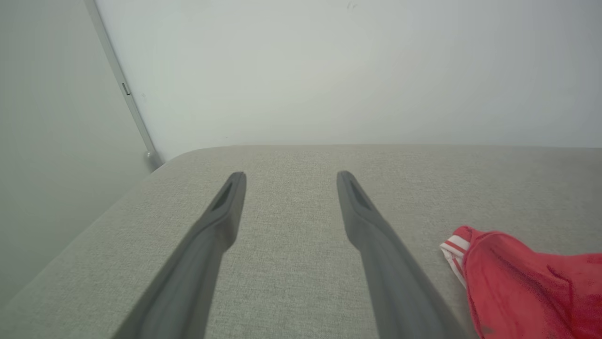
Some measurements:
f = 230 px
How far from the camera would you say the point at (286,61) is?
Answer: ~60.0 cm
The point at (550,180) from the point at (172,96), distance?
Answer: ~87.9 cm
Determine whether the point at (418,39) or the point at (47,267) is closer to the camera.
Answer: the point at (47,267)
What is the distance between the camera and the point at (130,281)?
Answer: ~23.4 cm
